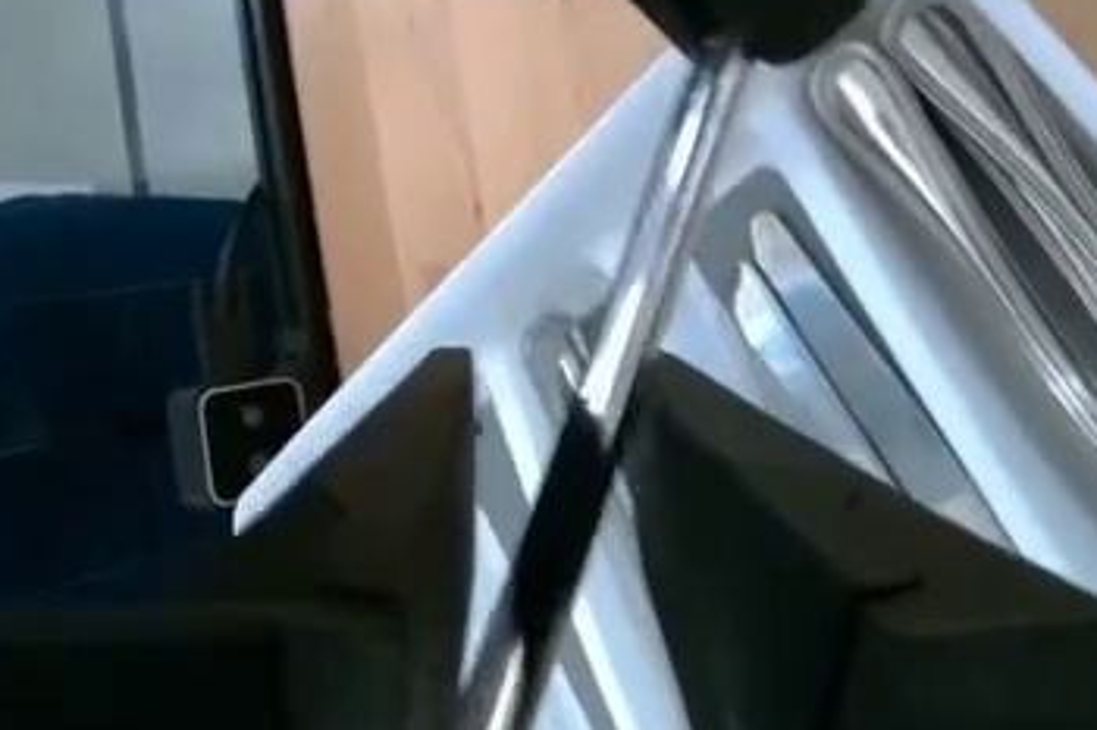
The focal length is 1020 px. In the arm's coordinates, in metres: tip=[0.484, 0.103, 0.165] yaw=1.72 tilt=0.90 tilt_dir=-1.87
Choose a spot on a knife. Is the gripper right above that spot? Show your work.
Knife: at (885, 408)
Spot straight below the gripper: (1049, 308)
Error right in the image ≈ -0.037 m
Error up in the image ≈ -0.027 m
Image right, in the arm's axes = (cos(yaw), sin(yaw)) = (cos(1.72), sin(1.72)) = (-0.149, 0.989)
Image up, in the arm's axes = (-sin(yaw), cos(yaw)) = (-0.989, -0.149)
Move = error right × image right + error up × image up = -0.037 × (-0.149, 0.989) + (-0.027) × (-0.989, -0.149) = (0.032, -0.033) m
New position = tip + move = (0.484, 0.103) + (0.032, -0.033) = (0.516, 0.070) m
Length of the move = √(0.032² + (-0.033)²) = 0.046 m
Lined up (within 0.02 m)? 0.046 ≥ 0.02, so no
